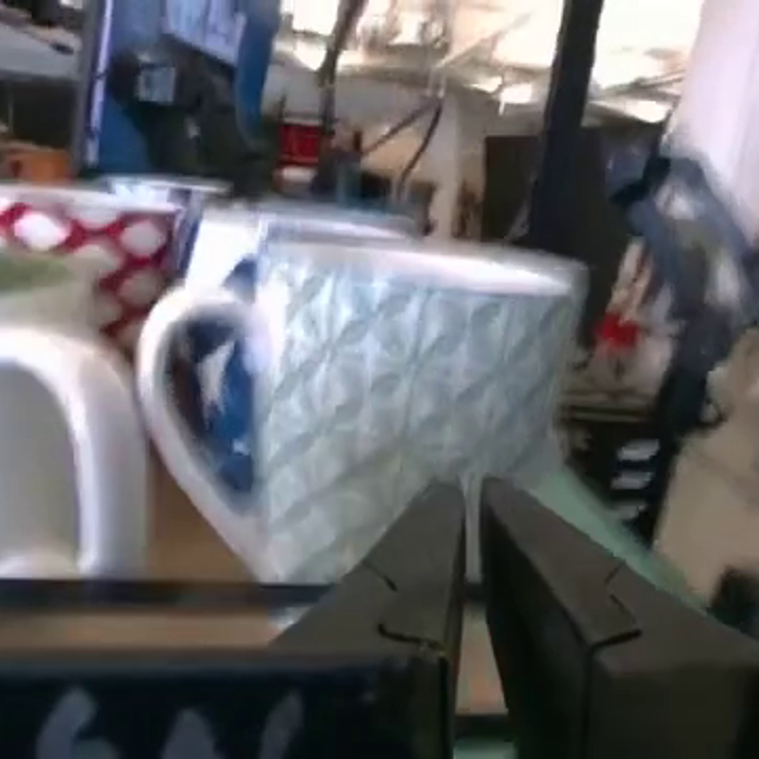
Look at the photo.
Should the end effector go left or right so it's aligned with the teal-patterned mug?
left
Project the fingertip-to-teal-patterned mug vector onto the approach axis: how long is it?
approximately 4.5 cm
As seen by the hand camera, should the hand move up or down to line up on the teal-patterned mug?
up
